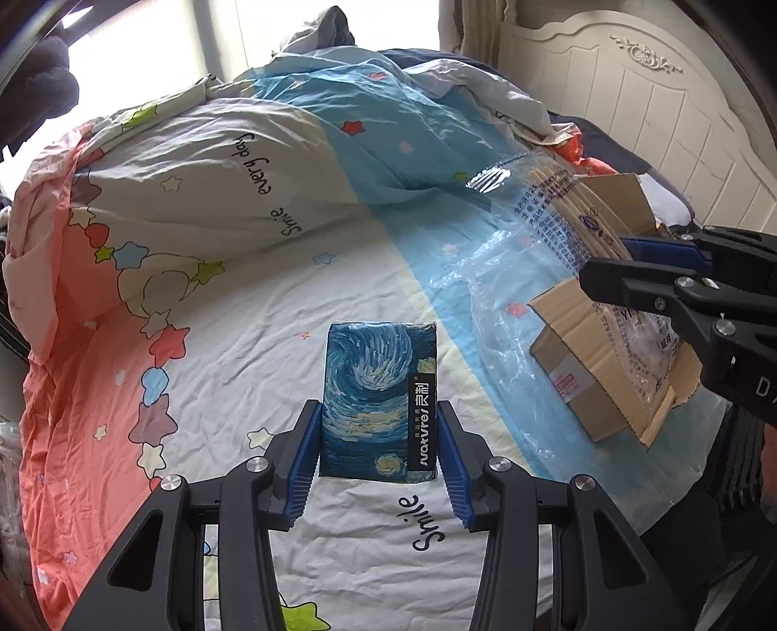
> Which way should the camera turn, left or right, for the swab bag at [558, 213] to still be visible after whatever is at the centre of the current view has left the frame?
right
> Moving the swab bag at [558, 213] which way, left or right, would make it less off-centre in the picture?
left
